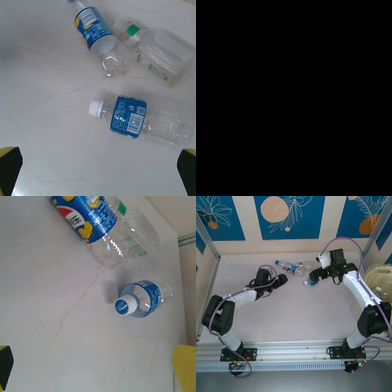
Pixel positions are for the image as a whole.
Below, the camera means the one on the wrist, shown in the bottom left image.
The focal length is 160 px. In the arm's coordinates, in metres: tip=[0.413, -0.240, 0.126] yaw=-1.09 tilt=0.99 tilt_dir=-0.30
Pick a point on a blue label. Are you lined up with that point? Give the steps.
Blue label: at (88, 218)
Where the gripper would land if lowered straight down: (14, 341)
Gap right in the picture ≈ 0.060 m
Gap up in the picture ≈ 0.148 m
Picture right, in the arm's axes = (cos(yaw), sin(yaw)) = (cos(-1.09), sin(-1.09)) = (0.462, -0.887)
Picture up, in the arm's axes = (-sin(yaw), cos(yaw)) = (0.887, 0.462)
Move = gap right * picture right + gap up * picture up = 0.060 * (0.462, -0.887) + 0.148 * (0.887, 0.462) = (0.159, 0.015) m
Target = tip + move = (0.413, -0.240) + (0.159, 0.015) = (0.572, -0.225) m
Length of the move = sqrt(0.159^2 + 0.015^2) = 0.160 m
Lined up (within 0.02 m)? 0.160 >= 0.02, so no
